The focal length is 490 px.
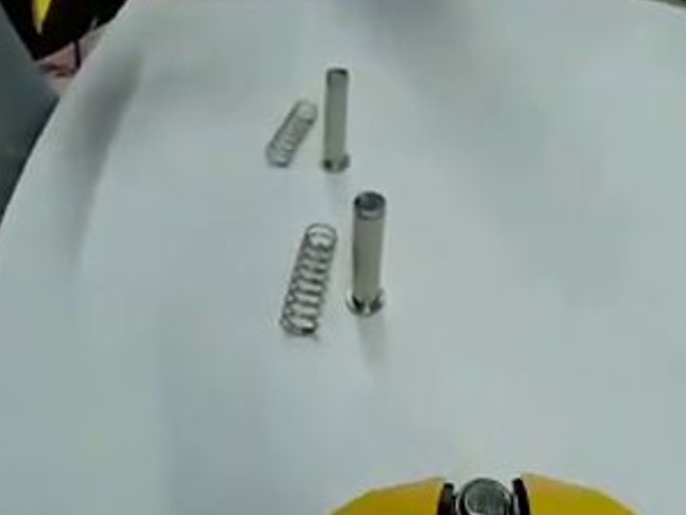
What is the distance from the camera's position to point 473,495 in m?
0.111

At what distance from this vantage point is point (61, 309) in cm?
20.9

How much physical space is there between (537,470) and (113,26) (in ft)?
1.814

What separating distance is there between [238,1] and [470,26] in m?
0.254

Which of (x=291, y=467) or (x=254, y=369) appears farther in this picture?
(x=254, y=369)

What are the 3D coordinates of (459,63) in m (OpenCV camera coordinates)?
(0.089, -0.161, 0.372)

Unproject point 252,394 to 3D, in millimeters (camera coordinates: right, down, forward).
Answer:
(-37, 52, 182)

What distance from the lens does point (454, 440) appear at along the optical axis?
0.166 metres

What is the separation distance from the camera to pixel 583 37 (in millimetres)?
444

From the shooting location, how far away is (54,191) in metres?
0.267

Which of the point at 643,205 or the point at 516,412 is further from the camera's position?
the point at 643,205

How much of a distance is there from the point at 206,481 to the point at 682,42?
708 mm

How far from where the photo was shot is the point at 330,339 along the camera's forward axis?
198 millimetres

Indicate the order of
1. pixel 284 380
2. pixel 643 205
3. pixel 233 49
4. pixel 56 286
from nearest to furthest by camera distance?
pixel 284 380
pixel 56 286
pixel 643 205
pixel 233 49

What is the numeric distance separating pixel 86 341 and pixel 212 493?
3.63 inches

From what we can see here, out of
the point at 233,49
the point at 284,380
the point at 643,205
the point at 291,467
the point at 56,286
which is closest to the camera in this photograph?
the point at 291,467

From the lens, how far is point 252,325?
0.666ft

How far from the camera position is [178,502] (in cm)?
15.2

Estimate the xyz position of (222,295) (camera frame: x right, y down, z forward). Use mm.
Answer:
(-55, 16, 214)

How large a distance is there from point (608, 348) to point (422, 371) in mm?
86

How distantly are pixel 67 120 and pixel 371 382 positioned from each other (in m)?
0.306

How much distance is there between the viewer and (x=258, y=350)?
0.195m
